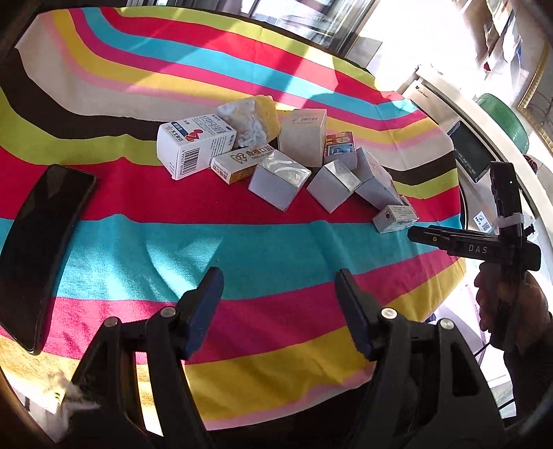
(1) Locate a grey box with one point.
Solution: (x=276, y=180)
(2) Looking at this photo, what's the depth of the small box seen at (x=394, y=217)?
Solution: 242 millimetres
